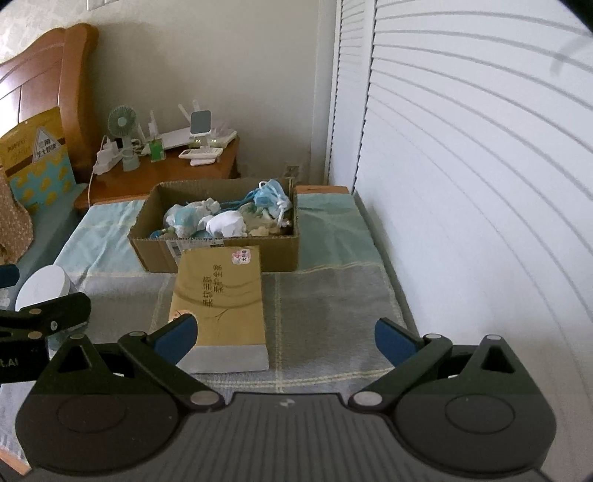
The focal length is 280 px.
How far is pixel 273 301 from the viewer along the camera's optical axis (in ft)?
1.10

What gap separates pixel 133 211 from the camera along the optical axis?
0.47 metres

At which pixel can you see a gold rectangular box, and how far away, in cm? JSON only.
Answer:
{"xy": [222, 296], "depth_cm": 26.4}

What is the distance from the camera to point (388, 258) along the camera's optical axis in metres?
0.41

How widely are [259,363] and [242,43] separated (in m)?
0.94

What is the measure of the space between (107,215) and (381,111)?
54.9 centimetres

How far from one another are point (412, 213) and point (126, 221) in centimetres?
48.4

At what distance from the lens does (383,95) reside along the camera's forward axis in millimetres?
369

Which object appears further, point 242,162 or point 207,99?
point 242,162

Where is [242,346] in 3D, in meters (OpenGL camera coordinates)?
(-0.042, -0.079, -0.230)

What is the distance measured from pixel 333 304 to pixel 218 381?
160 mm

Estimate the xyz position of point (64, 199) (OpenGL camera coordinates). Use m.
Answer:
(-0.744, 0.186, -0.666)

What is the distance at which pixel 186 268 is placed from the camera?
291mm

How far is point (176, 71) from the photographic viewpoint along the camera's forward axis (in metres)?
0.74

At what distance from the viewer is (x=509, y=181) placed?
6.14 inches

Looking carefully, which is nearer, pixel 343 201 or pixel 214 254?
pixel 214 254

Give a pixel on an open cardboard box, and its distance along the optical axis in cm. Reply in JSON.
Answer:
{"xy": [281, 255], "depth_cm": 34.6}

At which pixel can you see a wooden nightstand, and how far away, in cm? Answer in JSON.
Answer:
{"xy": [148, 174], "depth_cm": 71.1}

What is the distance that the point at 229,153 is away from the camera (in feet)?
2.65

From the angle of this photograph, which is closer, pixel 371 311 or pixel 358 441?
pixel 358 441
